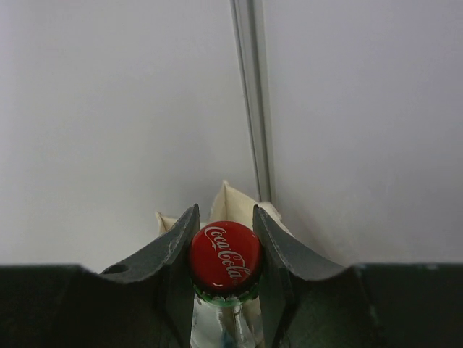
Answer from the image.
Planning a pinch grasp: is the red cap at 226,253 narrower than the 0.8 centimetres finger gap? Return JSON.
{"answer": false}

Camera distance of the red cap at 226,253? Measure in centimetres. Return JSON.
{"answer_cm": 9.8}

